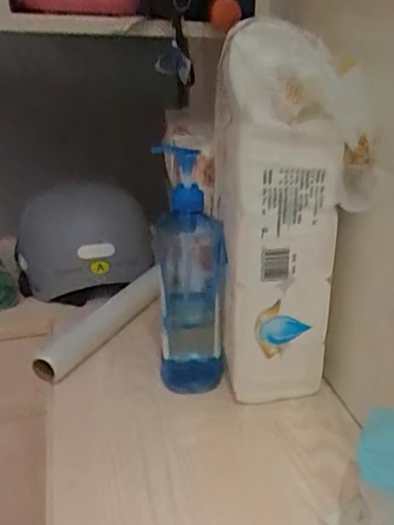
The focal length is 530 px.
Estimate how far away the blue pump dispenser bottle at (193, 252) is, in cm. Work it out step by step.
Opposite edges: (182, 146), (195, 393)
True span ≈ 29.5 cm
Span in the image = √((195 - 182)² + (393 - 146)²) = 247 px
Distance = focal length · true span / span in the image = 530 · 29.5 / 247 = 63.3 cm
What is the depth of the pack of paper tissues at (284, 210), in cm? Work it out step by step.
Opposite edges: (292, 22), (292, 397)
True span ≈ 41.4 cm
Span in the image = 397 - 22 = 375 px
Distance = focal length · true span / span in the image = 530 · 41.4 / 375 = 58.5 cm
